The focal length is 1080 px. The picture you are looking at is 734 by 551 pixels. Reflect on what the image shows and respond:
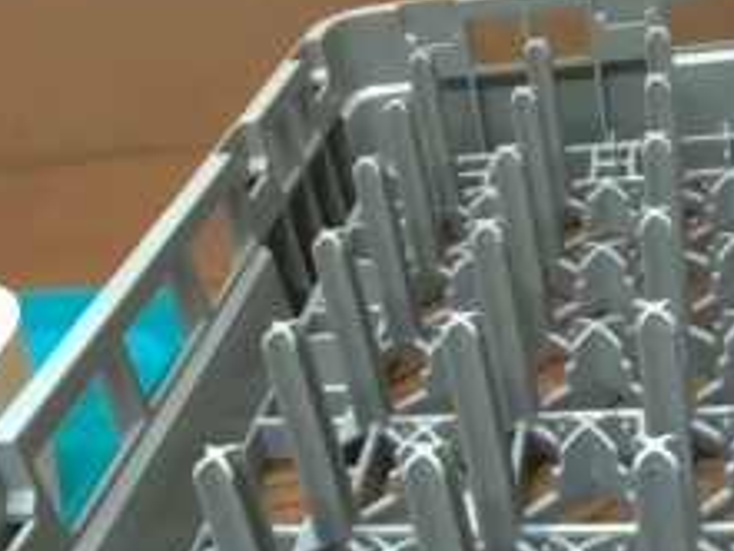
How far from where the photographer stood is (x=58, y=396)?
238mm

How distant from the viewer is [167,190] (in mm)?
647

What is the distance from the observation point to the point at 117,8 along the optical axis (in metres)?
0.65

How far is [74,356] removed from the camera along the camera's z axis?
0.792 ft

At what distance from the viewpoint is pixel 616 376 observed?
0.35 meters

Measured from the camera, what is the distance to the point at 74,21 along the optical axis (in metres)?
0.67
